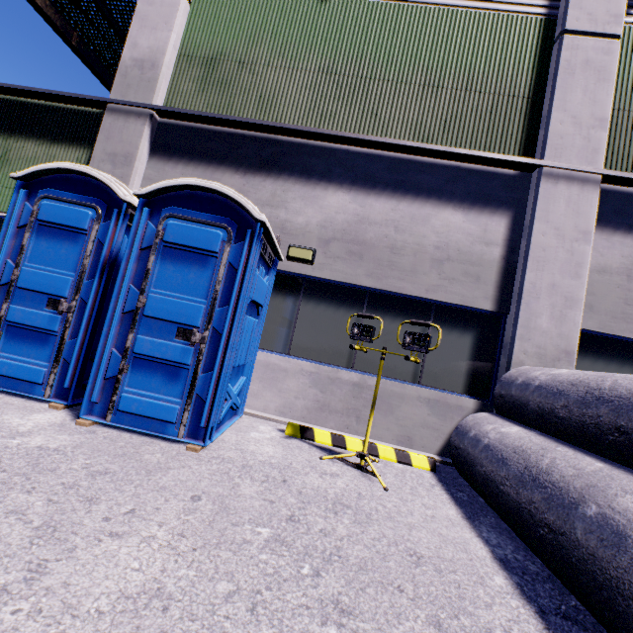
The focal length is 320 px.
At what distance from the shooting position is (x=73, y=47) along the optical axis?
8.23 meters

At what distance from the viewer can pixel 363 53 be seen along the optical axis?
19.7ft

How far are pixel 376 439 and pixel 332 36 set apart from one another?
751 centimetres

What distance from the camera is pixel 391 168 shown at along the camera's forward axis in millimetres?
5703

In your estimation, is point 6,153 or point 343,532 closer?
point 343,532

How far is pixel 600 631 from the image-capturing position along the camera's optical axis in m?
1.99

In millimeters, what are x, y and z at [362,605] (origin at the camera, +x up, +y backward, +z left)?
(-1630, -1783, -259)

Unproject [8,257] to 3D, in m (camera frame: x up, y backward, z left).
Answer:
(0.74, -3.98, 3.88)

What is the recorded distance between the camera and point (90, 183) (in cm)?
407

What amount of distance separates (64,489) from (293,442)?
104 inches

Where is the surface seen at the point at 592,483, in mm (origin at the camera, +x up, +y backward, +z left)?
(-1206, -2291, -2001)

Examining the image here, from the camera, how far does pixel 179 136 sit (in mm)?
6137

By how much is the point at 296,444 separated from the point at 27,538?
2932 millimetres

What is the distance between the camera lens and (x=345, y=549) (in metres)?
2.26

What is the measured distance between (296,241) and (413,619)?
505 cm

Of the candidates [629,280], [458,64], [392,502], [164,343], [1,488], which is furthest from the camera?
[458,64]

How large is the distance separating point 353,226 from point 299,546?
15.6 ft

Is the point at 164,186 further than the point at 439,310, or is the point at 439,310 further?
the point at 439,310

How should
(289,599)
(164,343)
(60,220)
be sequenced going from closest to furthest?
(289,599) → (164,343) → (60,220)

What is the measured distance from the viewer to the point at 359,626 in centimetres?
164

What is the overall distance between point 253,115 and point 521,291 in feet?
18.9

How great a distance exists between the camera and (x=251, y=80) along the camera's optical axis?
20.1 feet

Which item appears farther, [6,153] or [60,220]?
[6,153]
